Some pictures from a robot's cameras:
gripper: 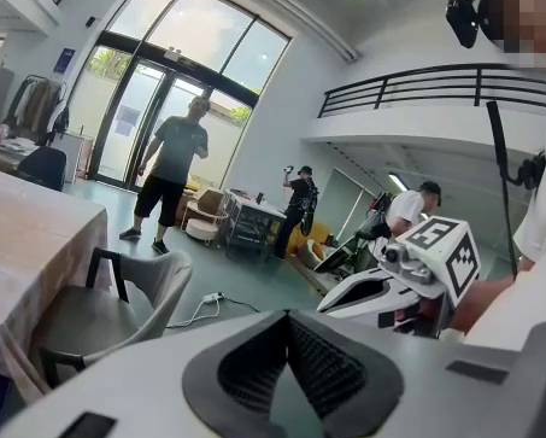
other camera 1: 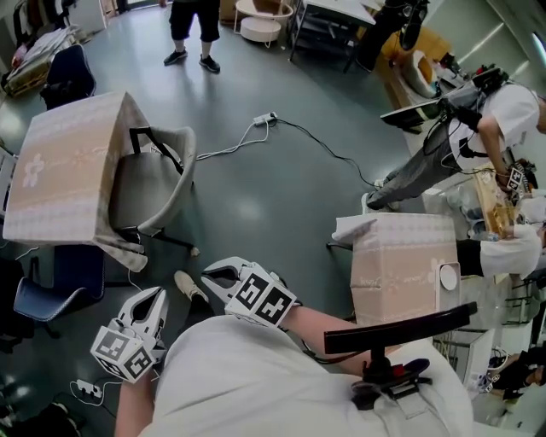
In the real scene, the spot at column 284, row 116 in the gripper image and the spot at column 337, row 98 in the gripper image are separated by 4.0 ft, point to point.
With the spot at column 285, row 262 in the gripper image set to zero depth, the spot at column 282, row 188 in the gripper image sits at 2.6 ft.
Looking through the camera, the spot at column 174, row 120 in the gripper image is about 5.4 ft away.
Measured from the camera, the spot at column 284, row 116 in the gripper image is 11.8 ft away.
